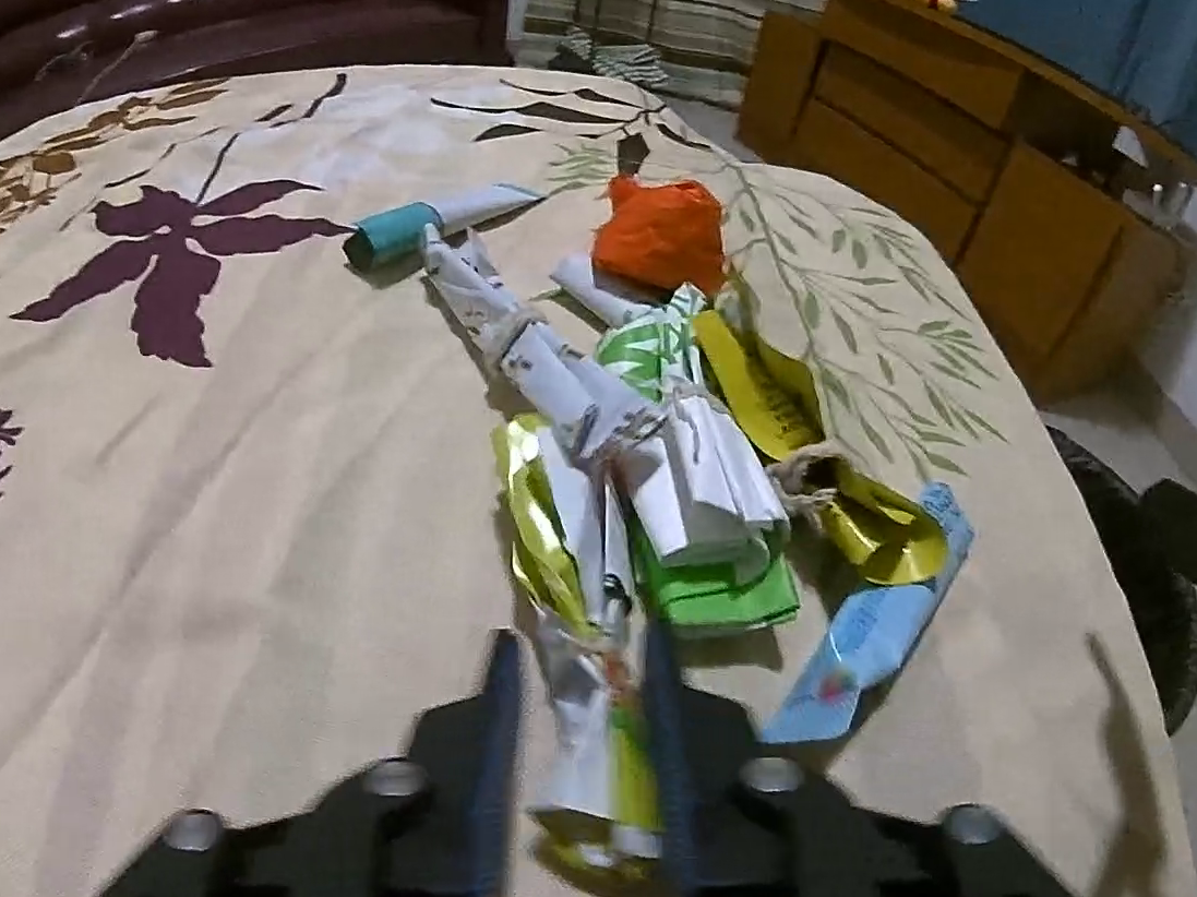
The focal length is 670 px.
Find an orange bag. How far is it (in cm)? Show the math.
Position in the image: (665, 231)
Opposite edges: (595, 230), (723, 240)
Size in pixels = √((723 - 595)² + (240 - 230)²) = 128 px
Physical size ≈ 3.9 cm
Depth = focal length × physical size / size in pixels = 670 × 3.9 / 128 = 20.4 cm
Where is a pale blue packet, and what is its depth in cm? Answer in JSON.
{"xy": [871, 635], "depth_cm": 12.6}
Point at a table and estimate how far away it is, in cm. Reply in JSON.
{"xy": [134, 516], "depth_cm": 13.3}
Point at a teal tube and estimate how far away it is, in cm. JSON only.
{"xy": [395, 237], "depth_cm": 19.8}
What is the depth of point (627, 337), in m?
0.165
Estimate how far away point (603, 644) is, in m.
0.116
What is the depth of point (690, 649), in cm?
13.3
